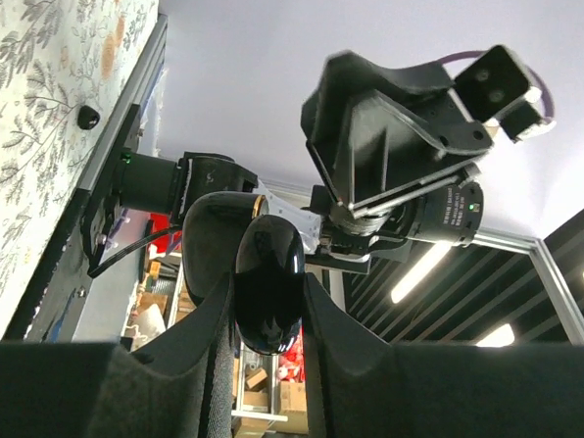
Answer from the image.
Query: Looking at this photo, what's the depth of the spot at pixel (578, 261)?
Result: Around 228.9cm.
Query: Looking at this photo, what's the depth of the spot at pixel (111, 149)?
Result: Around 42.0cm.
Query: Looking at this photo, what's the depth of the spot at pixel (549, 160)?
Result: Around 86.4cm.
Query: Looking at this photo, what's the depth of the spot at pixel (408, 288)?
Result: Around 392.3cm.
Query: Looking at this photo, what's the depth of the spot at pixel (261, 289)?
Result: Around 13.0cm.
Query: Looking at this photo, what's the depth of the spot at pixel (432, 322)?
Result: Around 351.3cm.
